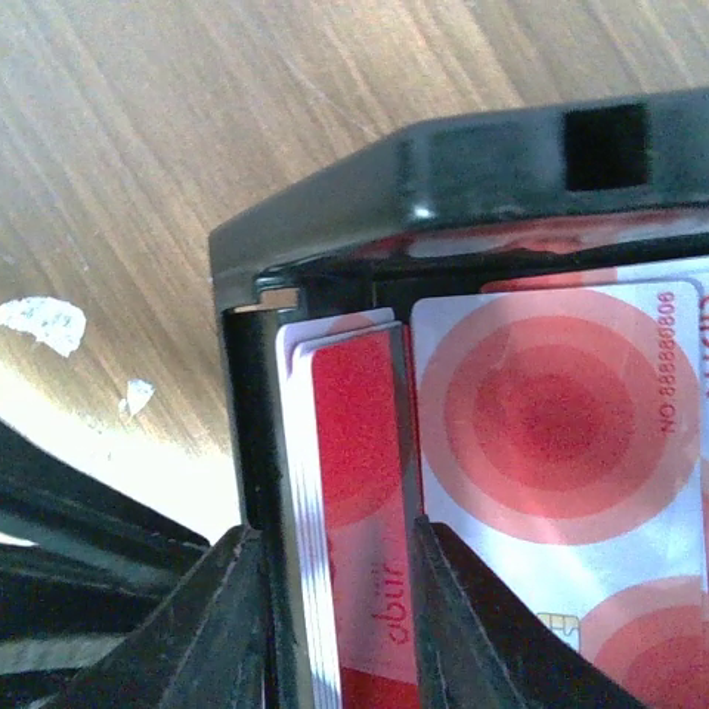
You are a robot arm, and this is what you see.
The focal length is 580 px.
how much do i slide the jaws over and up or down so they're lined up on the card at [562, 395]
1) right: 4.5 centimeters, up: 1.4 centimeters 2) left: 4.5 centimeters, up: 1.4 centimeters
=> 1) right: 4.5 centimeters, up: 1.4 centimeters
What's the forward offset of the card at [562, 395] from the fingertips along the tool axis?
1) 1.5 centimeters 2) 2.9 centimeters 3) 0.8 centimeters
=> 2) 2.9 centimeters
